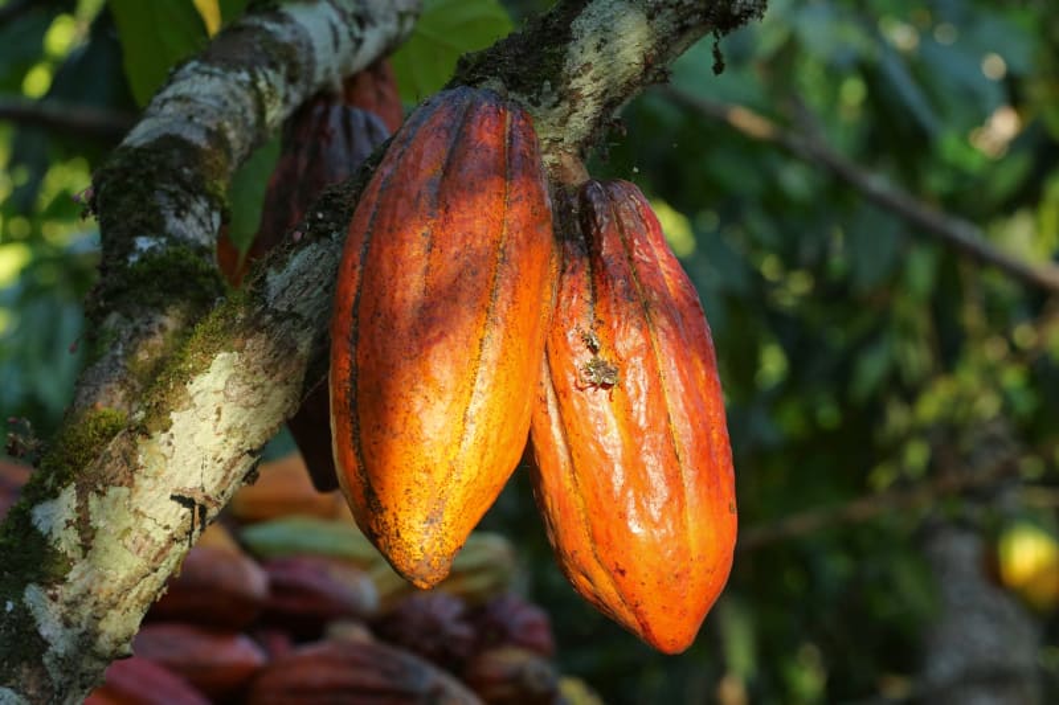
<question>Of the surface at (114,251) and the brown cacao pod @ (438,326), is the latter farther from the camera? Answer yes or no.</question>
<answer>no</answer>
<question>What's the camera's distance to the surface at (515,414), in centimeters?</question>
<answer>68.8 centimeters</answer>
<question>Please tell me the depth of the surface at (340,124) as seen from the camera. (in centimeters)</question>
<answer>95.5 centimeters</answer>
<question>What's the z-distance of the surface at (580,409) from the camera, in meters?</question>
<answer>0.712 meters</answer>
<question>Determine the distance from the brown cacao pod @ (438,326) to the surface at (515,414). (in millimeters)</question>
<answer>45 millimeters</answer>
